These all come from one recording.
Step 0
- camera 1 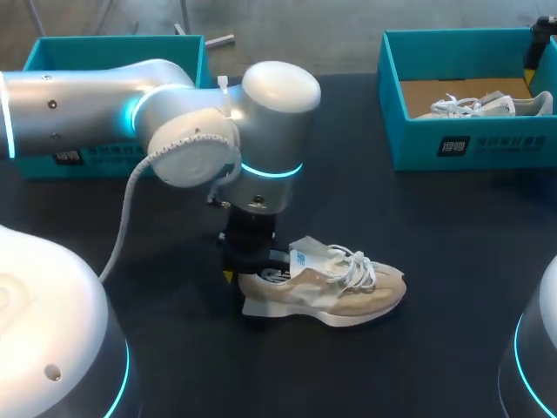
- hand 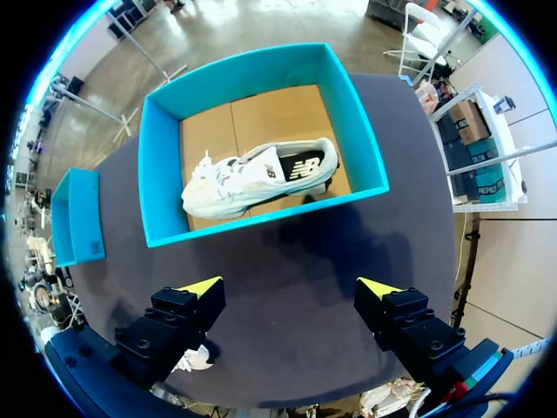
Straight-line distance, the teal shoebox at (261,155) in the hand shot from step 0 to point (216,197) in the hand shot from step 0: ten centimetres.
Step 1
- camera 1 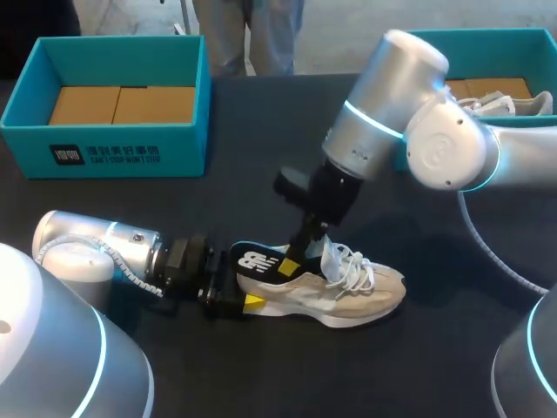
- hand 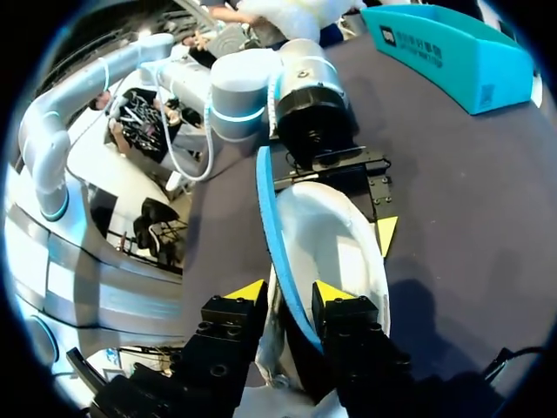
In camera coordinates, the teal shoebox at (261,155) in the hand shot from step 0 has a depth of twenty-six centimetres.
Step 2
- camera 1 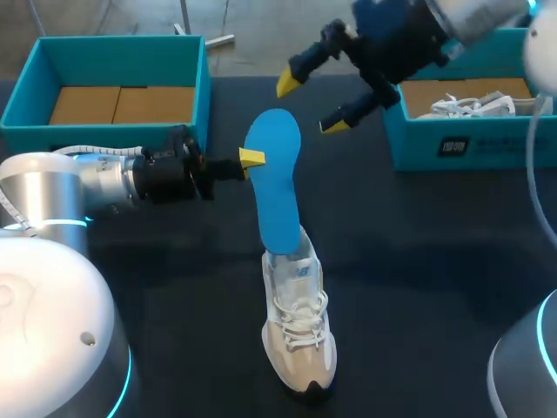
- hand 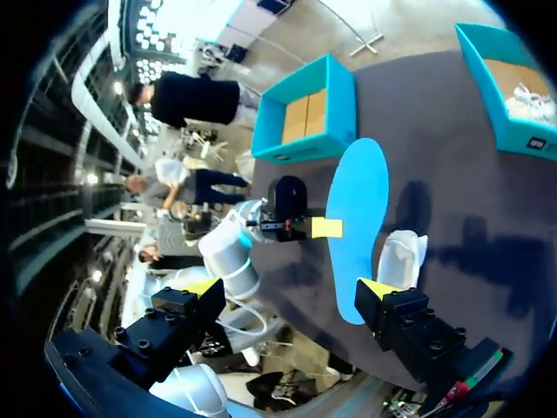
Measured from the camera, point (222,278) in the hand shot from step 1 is twenty-nine centimetres away.
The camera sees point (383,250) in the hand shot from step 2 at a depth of thirty-three centimetres.
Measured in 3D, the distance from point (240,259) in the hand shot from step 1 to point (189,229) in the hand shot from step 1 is twenty-two centimetres.
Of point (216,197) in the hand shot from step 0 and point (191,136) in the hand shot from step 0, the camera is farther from point (191,136) in the hand shot from step 0.
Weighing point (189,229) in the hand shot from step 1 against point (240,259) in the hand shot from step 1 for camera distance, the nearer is point (240,259) in the hand shot from step 1.
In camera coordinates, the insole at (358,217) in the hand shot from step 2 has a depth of twenty-one centimetres.
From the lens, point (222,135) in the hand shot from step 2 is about three hundred ninety-one centimetres away.
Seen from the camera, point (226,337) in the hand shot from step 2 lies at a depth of one hundred twenty-five centimetres.
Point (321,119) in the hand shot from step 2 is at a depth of fifty-eight centimetres.
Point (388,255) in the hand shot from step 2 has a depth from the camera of thirty-three centimetres.
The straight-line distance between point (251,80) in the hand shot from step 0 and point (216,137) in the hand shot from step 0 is fifteen centimetres.
